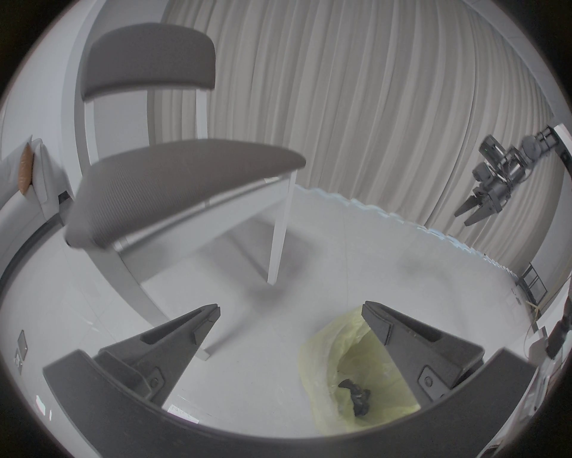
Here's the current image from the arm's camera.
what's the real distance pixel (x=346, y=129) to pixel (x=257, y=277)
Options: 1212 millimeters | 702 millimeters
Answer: 1212 millimeters
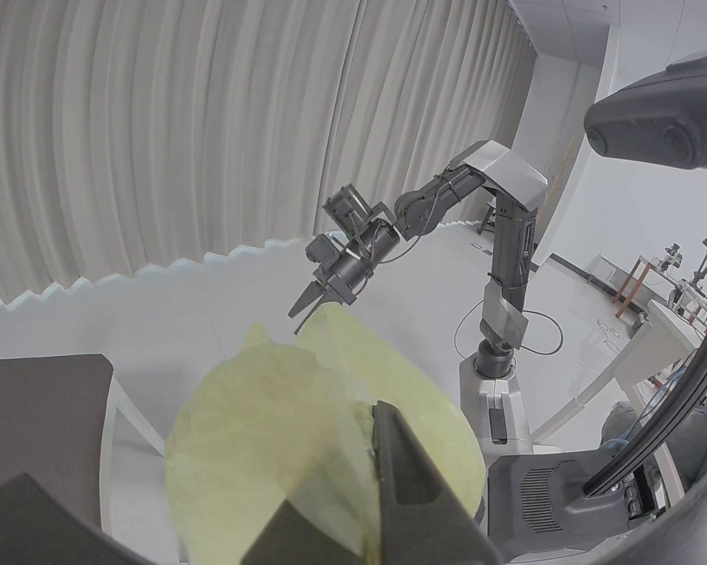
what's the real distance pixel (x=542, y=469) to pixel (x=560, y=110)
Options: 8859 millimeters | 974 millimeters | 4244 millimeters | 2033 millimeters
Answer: 4244 millimeters
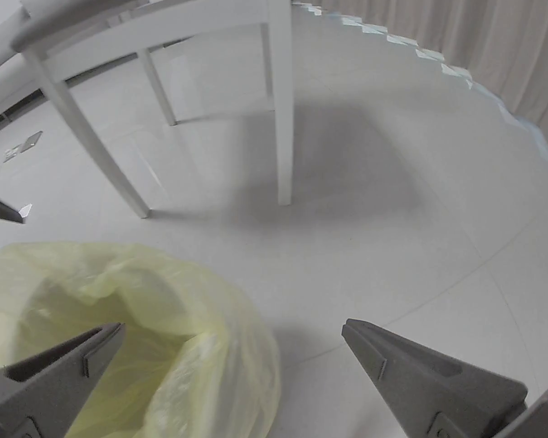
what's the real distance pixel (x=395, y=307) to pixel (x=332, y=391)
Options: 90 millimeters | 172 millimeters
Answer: 172 millimeters
